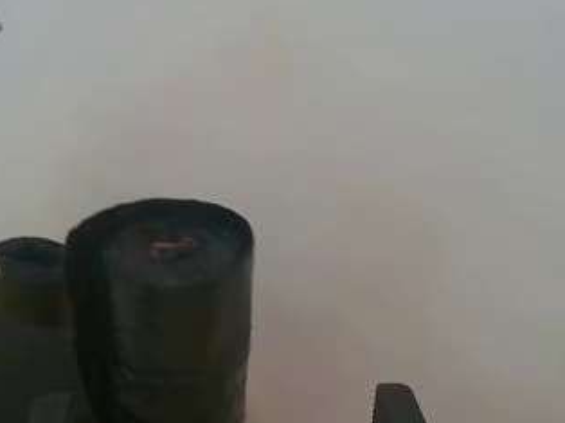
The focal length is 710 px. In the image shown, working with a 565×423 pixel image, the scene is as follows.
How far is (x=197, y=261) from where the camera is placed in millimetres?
188

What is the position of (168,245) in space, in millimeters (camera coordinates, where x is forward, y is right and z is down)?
(194, -32, 9)

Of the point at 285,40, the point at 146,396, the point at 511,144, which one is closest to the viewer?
the point at 146,396

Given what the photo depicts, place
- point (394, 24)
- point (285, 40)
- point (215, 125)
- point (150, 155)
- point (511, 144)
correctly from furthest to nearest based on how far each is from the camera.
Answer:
point (150, 155)
point (215, 125)
point (285, 40)
point (394, 24)
point (511, 144)

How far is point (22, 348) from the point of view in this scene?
23.9 cm

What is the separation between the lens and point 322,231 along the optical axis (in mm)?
348

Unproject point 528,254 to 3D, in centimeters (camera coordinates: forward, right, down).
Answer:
(28.0, 9.2, 1.7)

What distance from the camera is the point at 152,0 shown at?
16.13 inches

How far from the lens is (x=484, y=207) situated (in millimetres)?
290

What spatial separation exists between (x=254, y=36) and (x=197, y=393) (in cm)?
21.5

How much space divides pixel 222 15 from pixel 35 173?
0.23 metres

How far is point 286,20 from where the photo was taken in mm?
347

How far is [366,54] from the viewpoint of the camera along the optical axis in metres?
0.32

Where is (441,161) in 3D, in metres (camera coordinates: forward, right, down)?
(0.299, 0.064, -0.020)

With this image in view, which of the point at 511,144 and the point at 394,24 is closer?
the point at 511,144

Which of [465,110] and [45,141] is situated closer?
[465,110]

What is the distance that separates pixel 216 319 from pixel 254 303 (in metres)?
0.20

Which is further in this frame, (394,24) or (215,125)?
(215,125)

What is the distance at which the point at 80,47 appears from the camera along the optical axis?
0.47 meters

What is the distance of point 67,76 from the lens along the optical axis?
1.578 feet

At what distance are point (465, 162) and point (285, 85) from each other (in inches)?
3.98

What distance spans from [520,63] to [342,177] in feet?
0.30

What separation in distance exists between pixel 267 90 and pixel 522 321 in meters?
0.16
